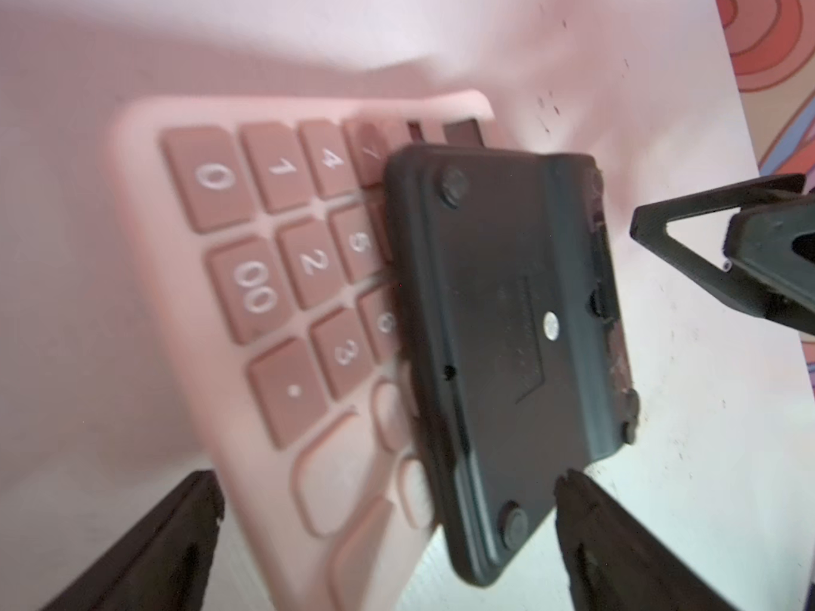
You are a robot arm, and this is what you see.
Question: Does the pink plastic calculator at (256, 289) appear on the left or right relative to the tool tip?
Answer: left

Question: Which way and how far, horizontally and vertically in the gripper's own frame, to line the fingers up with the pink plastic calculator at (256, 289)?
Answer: left by 27 millimetres; up by 46 millimetres

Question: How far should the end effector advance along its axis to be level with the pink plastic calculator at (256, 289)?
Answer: 11 millimetres

